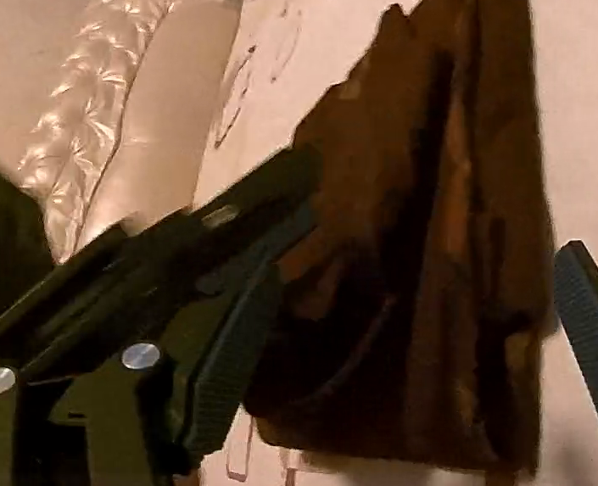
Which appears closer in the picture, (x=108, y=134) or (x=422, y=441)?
(x=422, y=441)

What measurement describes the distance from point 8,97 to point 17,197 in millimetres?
1667

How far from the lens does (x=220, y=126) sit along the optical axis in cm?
124.5

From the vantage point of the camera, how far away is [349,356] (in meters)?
0.221

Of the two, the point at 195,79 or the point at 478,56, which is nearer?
the point at 478,56

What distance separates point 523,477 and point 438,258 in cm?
9.0

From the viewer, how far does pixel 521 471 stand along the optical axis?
16.6 cm

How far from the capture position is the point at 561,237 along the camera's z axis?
0.565 feet

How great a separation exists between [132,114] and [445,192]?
4.507ft

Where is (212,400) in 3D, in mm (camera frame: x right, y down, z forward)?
(-15, 27, 86)

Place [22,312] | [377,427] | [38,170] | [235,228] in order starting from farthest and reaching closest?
[38,170], [377,427], [235,228], [22,312]

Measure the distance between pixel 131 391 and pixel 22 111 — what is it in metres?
1.796

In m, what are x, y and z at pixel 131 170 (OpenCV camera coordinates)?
(-0.455, -0.174, 1.351)

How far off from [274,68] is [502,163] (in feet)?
2.219

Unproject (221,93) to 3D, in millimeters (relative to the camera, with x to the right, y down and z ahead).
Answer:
(-226, -407, 1426)

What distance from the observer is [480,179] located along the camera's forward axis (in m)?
0.195

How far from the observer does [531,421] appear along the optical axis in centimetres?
16.4

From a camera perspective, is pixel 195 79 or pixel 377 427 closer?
pixel 377 427

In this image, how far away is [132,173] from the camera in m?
1.346

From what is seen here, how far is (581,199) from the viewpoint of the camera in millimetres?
166

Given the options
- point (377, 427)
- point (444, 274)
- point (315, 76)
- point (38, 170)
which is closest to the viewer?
point (444, 274)

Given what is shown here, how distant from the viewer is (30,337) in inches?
5.03
